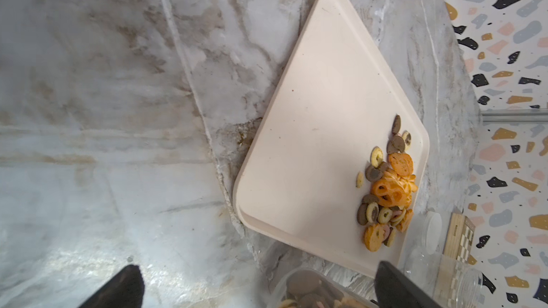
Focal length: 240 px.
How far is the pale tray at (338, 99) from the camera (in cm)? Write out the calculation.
Physical span ≈ 27.4 cm
Edges: (305, 250), (384, 59)
Span in the image = sqrt((384 - 305)^2 + (250 - 59)^2) = 207 px
Depth = focal length * physical span / span in the image = 240 * 27.4 / 207 = 31.8 cm
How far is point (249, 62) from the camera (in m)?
0.225
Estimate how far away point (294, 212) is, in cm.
27.0
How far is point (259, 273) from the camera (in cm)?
25.2
